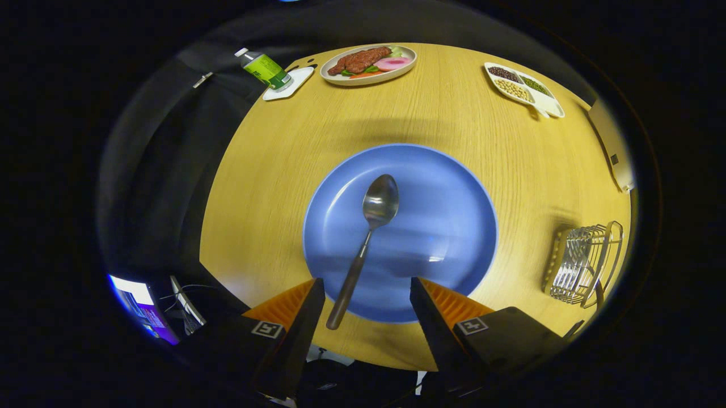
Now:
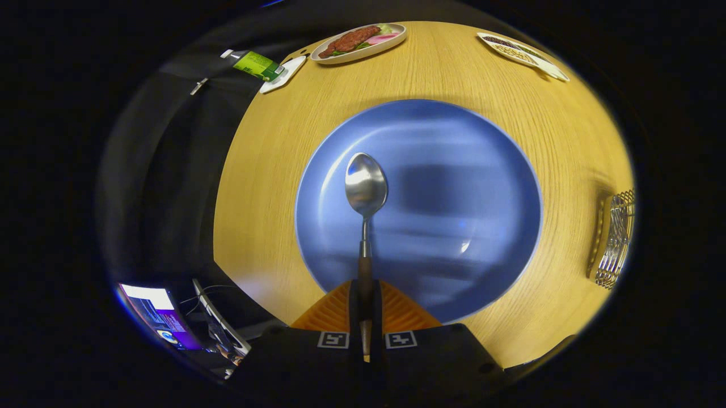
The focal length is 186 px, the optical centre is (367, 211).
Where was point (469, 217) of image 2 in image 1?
[441, 240]
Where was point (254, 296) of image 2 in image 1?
[244, 297]
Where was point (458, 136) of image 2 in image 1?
[441, 177]
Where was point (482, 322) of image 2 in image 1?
hidden
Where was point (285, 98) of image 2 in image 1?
[288, 111]
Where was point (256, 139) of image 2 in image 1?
[257, 148]
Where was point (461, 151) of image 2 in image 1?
[442, 189]
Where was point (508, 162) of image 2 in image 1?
[477, 201]
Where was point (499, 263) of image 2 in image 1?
[463, 275]
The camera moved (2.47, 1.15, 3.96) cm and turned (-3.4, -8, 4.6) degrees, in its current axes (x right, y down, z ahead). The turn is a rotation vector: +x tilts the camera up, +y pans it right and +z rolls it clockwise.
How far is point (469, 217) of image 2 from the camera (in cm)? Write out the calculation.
Match in image 1: (441, 240)
Lens distortion: too large to triangulate
Depth by eye: about 12.5 cm
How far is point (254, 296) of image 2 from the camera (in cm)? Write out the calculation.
Match in image 1: (244, 297)
Lens distortion: too large to triangulate
Depth by eye: about 25.0 cm
